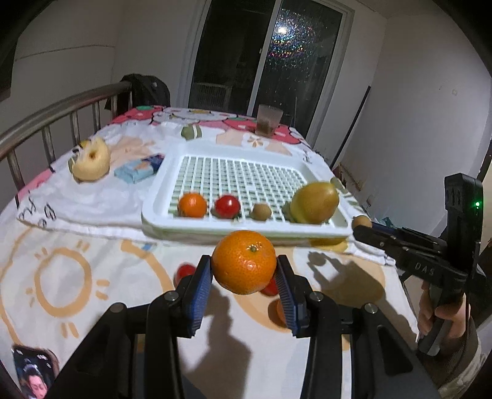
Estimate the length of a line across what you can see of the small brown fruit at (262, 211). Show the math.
Real span ≈ 2.7 cm
Opposite edges: (252, 211), (271, 212)
Span in the image = sqrt((271 - 252)^2 + (212 - 211)^2) = 19 px
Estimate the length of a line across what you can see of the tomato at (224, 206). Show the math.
Real span ≈ 3.6 cm
Opposite edges: (213, 206), (240, 206)
Span in the image = 240 - 213 = 27 px
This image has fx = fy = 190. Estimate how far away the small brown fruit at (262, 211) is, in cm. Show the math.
Distance from the camera = focal length * real span / span in the image = 190 * 2.7 / 19 = 27.0 cm
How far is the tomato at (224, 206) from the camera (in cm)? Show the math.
Distance from the camera = focal length * real span / span in the image = 190 * 3.6 / 27 = 25.3 cm
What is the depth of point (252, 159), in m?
0.420
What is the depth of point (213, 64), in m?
1.594
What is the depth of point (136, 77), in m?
0.634
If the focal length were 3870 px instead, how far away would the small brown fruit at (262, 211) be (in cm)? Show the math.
Distance from the camera = focal length * real span / span in the image = 3870 * 2.7 / 19 = 549.9 cm
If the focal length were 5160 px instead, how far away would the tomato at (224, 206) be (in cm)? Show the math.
Distance from the camera = focal length * real span / span in the image = 5160 * 3.6 / 27 = 688.0 cm
